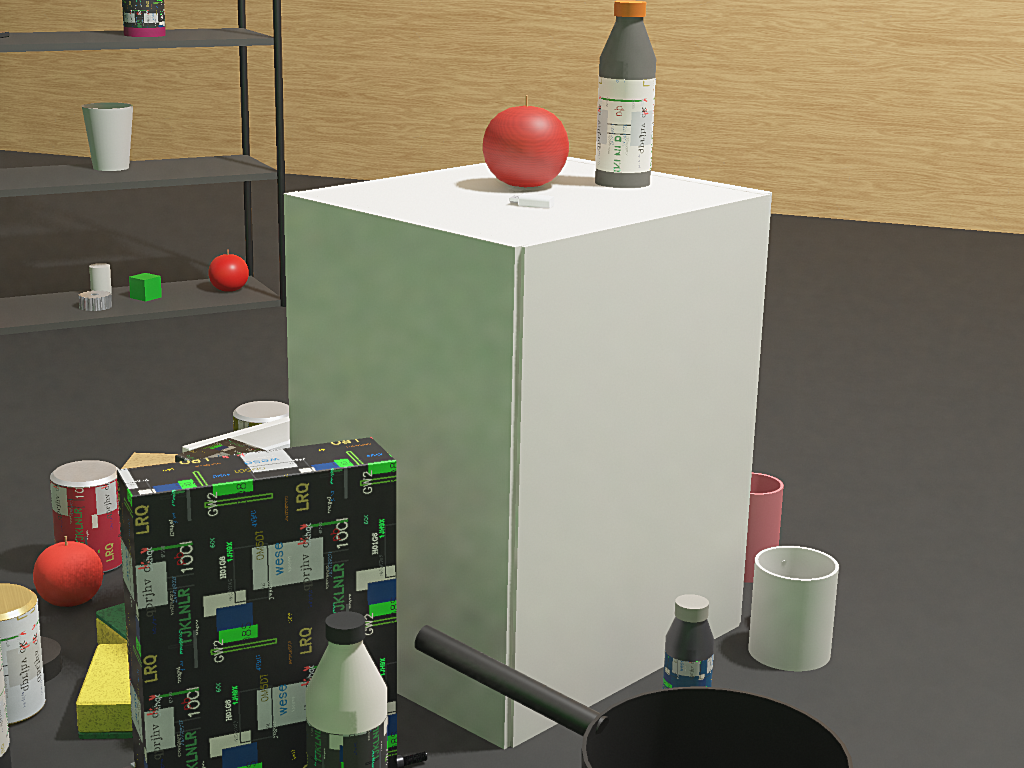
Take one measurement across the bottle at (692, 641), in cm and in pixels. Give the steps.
Real span ≈ 4.2 cm
Edge pixels: (665, 640), (713, 643)
Apparent span = √((713 − 665)² + (643 − 640)²) = 48 px
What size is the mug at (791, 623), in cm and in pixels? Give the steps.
Real span ≈ 12.6 cm
Edge pixels: (787, 670), (798, 547)
Apparent span = √((798 − 787)² + (670 − 547)²) = 123 px
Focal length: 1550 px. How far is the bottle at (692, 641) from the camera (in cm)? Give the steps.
Depth = focal length × real span / apparent span = 1550 × 4.2 / 48 = 135.6 cm
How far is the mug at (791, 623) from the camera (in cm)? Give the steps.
Depth = focal length × real span / apparent span = 1550 × 12.6 / 123 = 158.8 cm
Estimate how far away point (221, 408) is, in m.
2.233
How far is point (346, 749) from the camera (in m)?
1.167
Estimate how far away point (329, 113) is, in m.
3.949
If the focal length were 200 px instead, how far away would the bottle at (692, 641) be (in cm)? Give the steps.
Depth = focal length × real span / apparent span = 200 × 4.2 / 48 = 17.5 cm
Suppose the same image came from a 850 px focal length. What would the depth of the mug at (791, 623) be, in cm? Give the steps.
Depth = focal length × real span / apparent span = 850 × 12.6 / 123 = 87.1 cm
